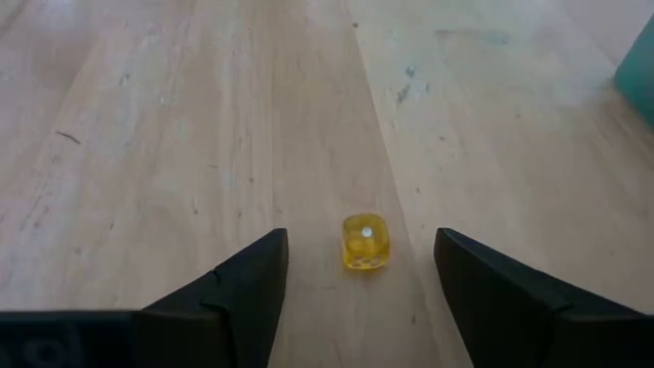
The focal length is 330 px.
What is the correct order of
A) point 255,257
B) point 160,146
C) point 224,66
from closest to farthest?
point 255,257 → point 160,146 → point 224,66

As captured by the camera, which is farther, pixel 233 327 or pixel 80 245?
pixel 80 245

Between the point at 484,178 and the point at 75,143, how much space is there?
167mm

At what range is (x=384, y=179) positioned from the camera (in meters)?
0.131

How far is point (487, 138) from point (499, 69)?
54 millimetres

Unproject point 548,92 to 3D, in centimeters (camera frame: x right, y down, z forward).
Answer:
(11.1, -4.7, 16.5)

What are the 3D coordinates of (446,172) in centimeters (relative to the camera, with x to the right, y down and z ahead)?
(4.8, -0.5, 13.4)

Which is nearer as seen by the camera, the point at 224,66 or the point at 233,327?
the point at 233,327

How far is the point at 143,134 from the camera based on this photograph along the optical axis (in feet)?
0.454

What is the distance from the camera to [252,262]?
78mm

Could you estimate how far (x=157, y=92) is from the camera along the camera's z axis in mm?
153

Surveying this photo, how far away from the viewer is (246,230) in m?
0.116

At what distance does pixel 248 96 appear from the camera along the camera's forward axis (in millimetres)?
154

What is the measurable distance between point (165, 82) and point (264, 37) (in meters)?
0.059

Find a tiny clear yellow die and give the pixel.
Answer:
(364,242)

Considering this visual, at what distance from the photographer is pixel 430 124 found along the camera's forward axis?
14.9cm

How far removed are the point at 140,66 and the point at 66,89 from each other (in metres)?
0.033

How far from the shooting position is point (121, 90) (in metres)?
0.153
